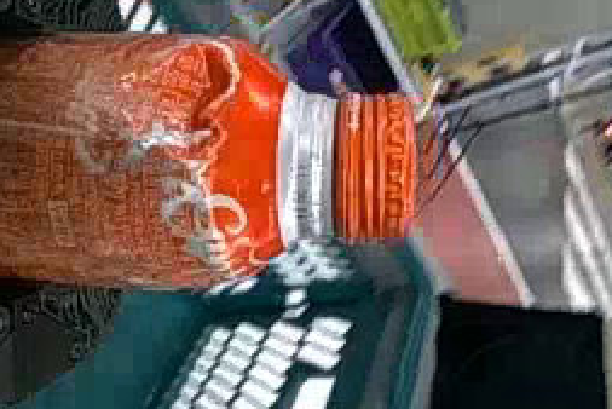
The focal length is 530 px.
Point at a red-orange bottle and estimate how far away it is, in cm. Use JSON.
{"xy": [114, 160], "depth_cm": 12.5}
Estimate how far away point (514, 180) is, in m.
3.59
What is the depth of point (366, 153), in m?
0.14
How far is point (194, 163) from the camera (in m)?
0.12
